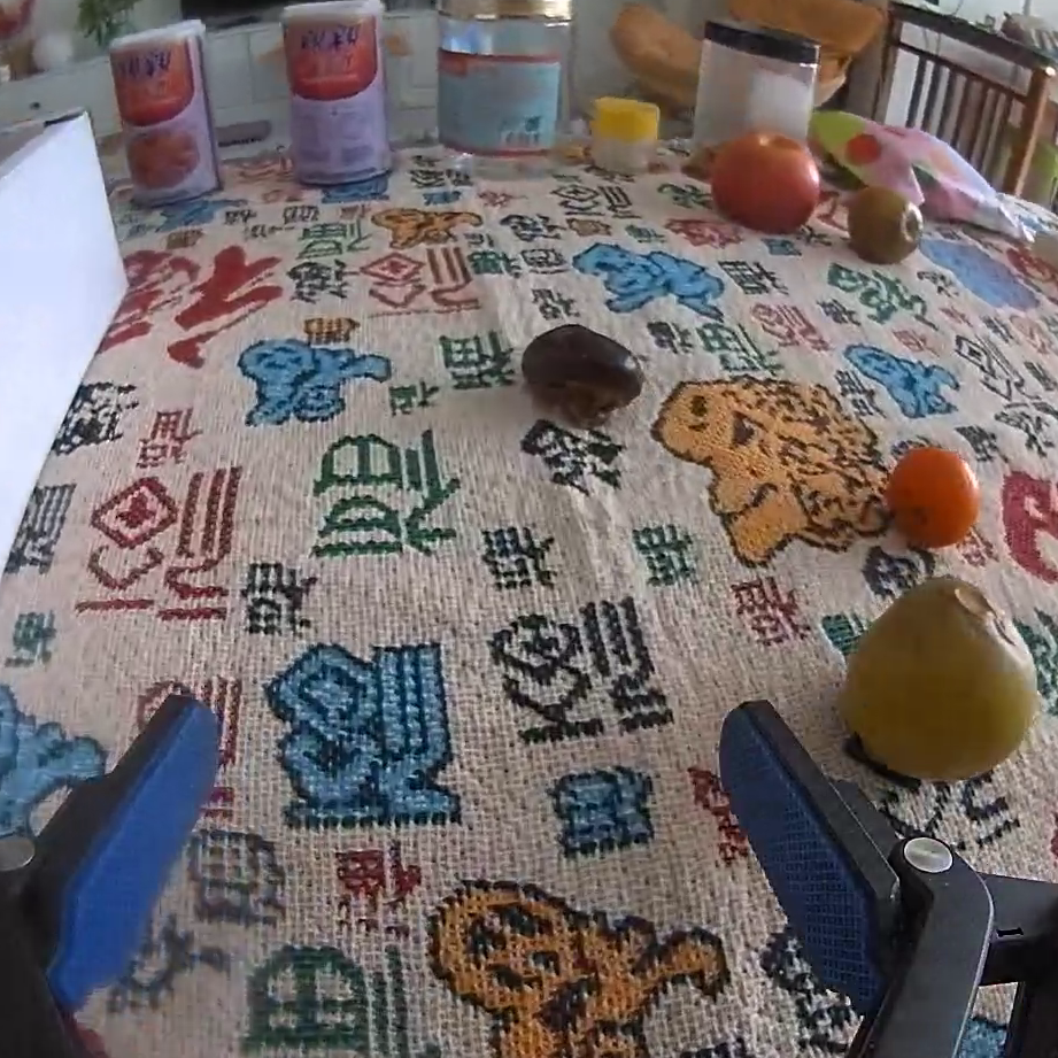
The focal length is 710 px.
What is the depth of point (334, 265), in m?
0.33
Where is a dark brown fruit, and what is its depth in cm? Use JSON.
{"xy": [579, 375], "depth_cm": 23.0}
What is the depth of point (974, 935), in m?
0.05
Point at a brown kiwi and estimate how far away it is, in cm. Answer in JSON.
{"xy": [888, 219], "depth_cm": 34.4}
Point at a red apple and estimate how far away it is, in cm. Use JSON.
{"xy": [764, 179], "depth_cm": 35.8}
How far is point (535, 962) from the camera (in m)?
0.13
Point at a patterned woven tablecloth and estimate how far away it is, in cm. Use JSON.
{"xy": [424, 579], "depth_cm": 19.9}
